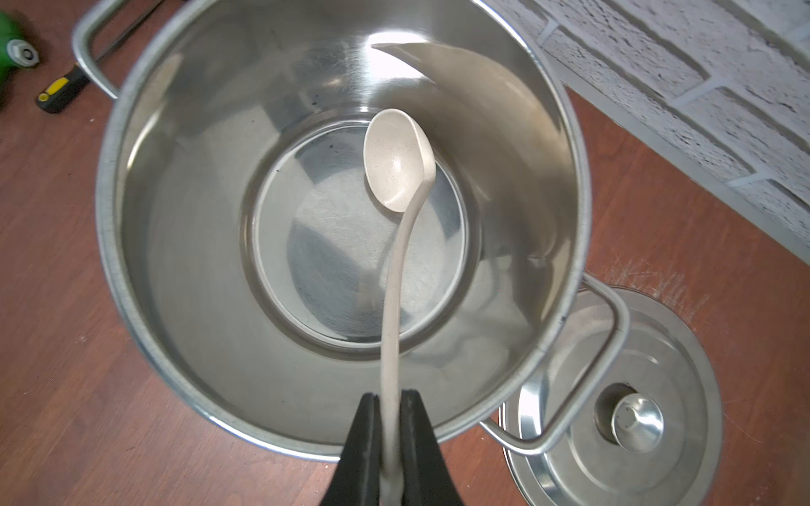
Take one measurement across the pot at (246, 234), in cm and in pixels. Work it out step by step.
Actual span ≈ 25.7 cm
Edges: (97, 233), (591, 219)
Span in pixels = √((591 - 97)² + (233 - 219)²) = 494 px
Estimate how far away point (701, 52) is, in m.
0.288
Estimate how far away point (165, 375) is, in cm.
13.8
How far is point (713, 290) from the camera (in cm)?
34.7
